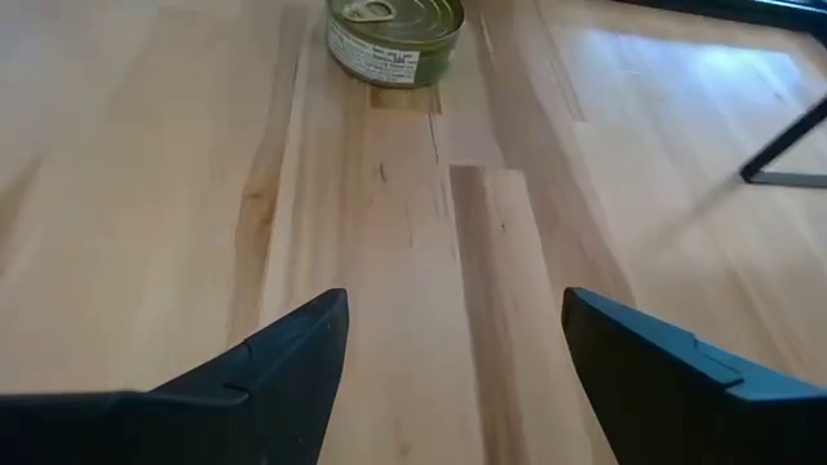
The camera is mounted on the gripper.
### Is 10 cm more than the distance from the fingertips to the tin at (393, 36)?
No

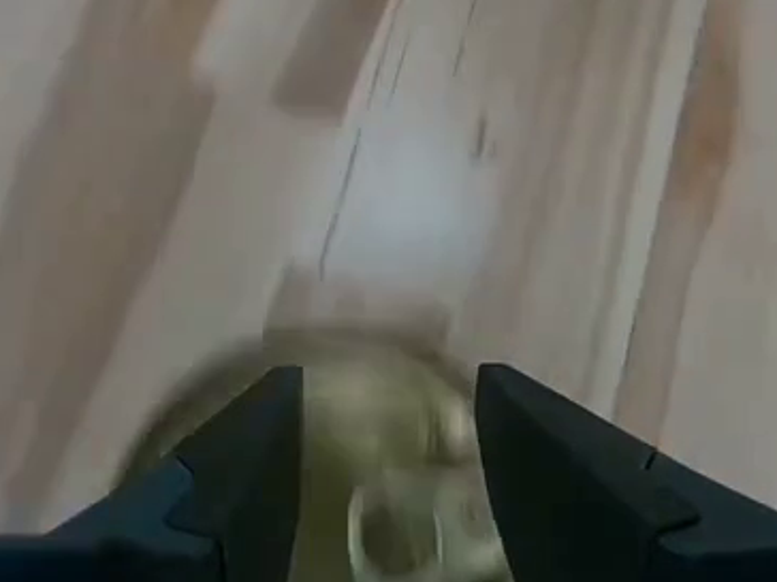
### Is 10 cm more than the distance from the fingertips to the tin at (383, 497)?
Yes

